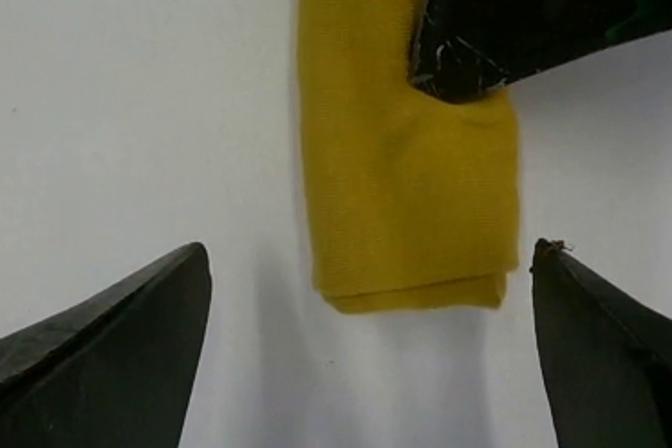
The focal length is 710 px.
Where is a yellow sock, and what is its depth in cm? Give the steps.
Location: (405, 177)
Edges: (299, 108), (510, 100)
Size in the image = √((510 - 299)² + (108 - 100)²) = 211 px
True size ≈ 4.6 cm
Depth = focal length × true size / size in the image = 710 × 4.6 / 211 = 15.5 cm
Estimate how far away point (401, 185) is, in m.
0.149
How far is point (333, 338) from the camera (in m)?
0.194
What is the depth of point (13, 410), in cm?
7.5
